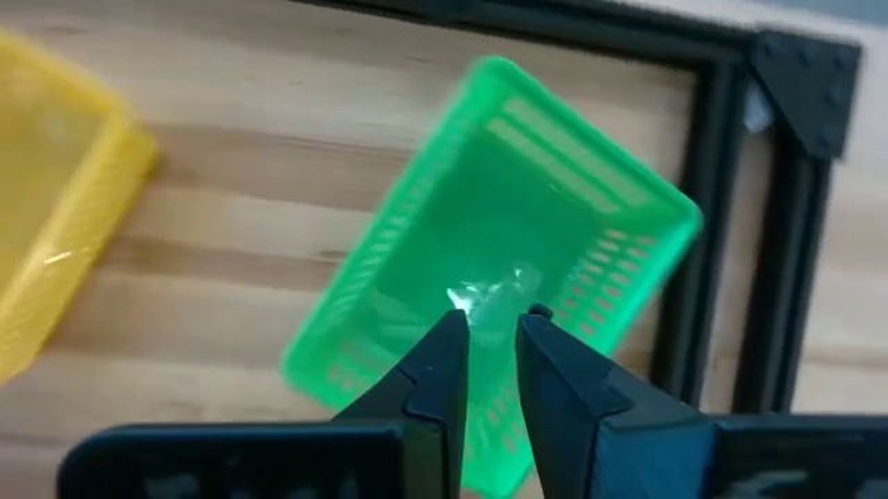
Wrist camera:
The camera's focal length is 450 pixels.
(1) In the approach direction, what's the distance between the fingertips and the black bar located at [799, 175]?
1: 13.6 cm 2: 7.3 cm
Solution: 1
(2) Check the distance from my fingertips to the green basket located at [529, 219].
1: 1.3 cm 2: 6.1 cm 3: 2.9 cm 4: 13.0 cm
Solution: 4
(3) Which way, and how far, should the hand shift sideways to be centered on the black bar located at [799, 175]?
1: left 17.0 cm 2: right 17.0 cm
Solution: 2
